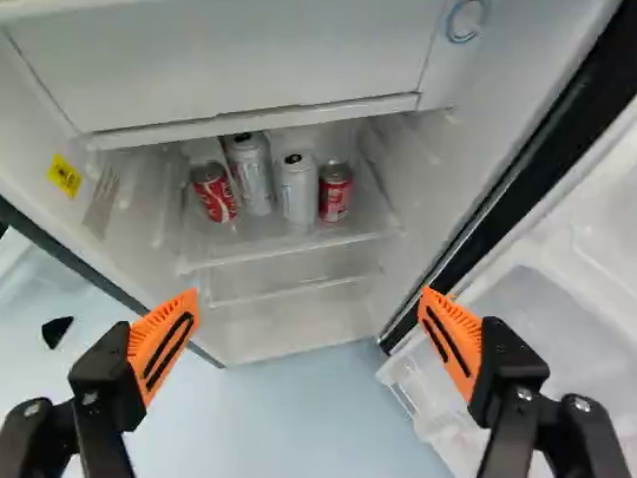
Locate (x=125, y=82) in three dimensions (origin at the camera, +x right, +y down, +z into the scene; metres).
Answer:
(-0.156, -0.127, 0.218)

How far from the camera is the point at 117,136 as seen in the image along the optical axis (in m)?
0.267

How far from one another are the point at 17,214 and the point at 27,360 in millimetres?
818

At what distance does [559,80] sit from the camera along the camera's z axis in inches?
8.28

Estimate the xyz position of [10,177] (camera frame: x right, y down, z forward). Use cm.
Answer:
(-21.8, -4.3, 18.6)

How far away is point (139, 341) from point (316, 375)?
682 mm

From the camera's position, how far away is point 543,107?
230 mm

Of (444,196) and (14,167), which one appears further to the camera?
(444,196)

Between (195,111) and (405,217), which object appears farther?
(405,217)

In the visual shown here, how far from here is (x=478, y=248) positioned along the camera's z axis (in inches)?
13.99

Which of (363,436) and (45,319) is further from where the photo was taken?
(45,319)

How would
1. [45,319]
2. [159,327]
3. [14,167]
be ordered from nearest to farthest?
1. [159,327]
2. [14,167]
3. [45,319]

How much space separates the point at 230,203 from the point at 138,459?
24.45 inches

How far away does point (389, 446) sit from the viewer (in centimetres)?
65.3

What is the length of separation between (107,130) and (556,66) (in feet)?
1.270

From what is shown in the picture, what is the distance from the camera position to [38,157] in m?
0.210

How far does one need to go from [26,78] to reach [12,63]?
0.013 meters

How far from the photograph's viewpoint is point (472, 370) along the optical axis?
0.409ft

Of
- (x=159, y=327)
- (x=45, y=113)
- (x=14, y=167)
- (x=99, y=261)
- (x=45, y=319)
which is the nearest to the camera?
(x=159, y=327)

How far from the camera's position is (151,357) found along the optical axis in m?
0.127

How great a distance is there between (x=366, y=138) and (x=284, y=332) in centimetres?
53.8

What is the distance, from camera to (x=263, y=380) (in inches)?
28.23

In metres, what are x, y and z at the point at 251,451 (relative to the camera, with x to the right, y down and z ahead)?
(-0.151, 0.480, 0.633)
